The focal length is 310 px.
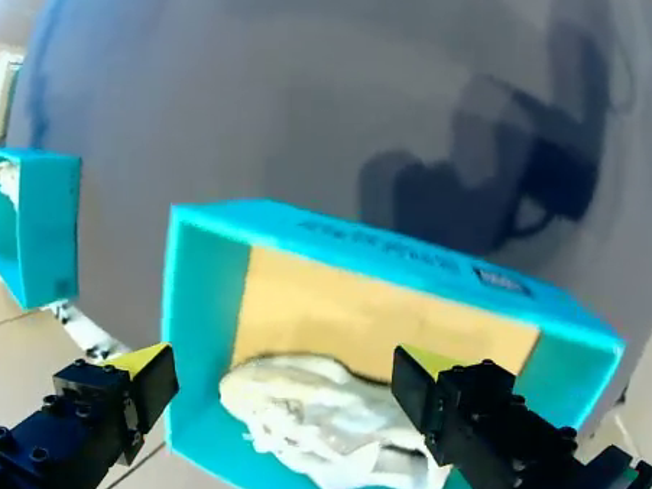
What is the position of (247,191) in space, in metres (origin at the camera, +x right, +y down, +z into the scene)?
(-0.090, -0.061, 0.344)

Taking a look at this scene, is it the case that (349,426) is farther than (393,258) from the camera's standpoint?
Yes

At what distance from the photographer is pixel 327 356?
0.348 meters

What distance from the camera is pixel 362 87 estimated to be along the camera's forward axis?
0.291m

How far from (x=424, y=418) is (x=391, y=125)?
0.899 ft

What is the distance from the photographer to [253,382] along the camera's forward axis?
0.317 m

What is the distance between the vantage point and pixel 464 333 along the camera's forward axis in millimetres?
303

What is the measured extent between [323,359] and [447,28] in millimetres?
401

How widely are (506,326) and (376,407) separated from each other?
0.166 m

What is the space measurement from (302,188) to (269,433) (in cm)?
27.4

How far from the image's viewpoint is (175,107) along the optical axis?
1.158ft

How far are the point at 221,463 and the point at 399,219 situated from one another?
34.4 centimetres

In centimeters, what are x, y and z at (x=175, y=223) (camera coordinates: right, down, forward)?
(-11.3, -1.5, 21.2)

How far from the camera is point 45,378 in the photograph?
1.222m

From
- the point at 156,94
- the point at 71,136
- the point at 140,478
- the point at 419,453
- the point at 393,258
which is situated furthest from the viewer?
the point at 140,478

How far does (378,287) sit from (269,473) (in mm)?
257

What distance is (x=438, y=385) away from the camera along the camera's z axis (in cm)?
8.0

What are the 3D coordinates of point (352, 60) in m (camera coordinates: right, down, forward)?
(0.034, -0.197, 0.287)

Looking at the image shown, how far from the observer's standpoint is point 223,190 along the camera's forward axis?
1.157 feet

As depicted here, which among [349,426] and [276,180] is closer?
[349,426]

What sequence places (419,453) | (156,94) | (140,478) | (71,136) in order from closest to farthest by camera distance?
(419,453)
(156,94)
(71,136)
(140,478)

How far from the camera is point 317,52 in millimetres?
295

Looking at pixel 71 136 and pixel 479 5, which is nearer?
pixel 479 5
